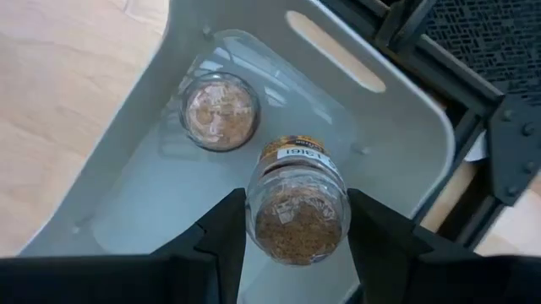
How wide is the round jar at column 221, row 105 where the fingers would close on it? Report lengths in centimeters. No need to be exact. About 4 cm across.
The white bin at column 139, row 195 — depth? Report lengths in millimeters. Close to 189 mm.
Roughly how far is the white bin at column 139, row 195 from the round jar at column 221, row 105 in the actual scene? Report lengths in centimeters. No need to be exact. ~11 cm
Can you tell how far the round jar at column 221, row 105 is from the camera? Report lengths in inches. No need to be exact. 5 in, roughly.
